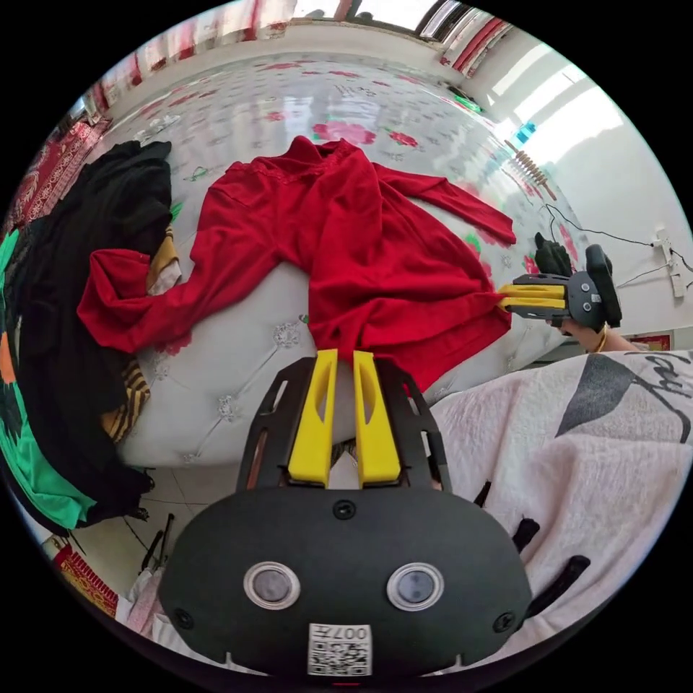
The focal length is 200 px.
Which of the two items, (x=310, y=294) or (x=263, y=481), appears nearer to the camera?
(x=263, y=481)

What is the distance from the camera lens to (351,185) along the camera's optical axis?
29.3 centimetres

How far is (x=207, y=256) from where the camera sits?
0.254 meters

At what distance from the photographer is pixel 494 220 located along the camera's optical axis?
434 millimetres

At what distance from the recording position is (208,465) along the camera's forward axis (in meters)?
0.270

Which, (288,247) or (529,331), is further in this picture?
(529,331)

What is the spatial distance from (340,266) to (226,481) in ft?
4.529

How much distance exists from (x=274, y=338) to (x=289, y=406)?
23.2cm

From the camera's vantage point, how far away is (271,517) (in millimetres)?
42

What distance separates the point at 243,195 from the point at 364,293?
30.2 centimetres

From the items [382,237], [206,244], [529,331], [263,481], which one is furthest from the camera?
[529,331]

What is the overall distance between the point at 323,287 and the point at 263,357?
138 mm

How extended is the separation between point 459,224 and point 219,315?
552mm

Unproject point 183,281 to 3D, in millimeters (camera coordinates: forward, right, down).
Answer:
(267, -285, -121)

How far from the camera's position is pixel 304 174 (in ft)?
1.000

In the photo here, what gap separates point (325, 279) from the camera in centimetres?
29.2

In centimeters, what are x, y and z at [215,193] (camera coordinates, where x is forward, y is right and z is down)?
(26.9, -26.0, -30.6)

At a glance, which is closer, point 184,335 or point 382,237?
point 184,335

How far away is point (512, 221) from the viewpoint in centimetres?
43.4

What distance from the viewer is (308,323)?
305mm

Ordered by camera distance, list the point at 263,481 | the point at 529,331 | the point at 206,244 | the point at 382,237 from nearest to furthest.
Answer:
the point at 263,481
the point at 206,244
the point at 382,237
the point at 529,331

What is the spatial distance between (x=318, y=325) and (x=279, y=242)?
15.4cm

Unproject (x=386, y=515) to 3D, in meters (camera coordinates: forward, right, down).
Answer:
(0.044, 0.010, 0.045)
